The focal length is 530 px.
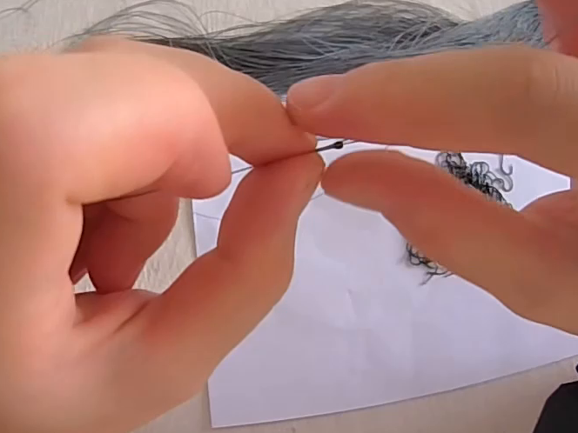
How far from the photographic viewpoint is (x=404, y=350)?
0.284 meters

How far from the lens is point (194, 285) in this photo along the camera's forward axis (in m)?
0.109

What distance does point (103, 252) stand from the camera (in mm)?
113

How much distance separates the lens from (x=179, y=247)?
10.88 inches

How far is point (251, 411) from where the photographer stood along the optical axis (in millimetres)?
265
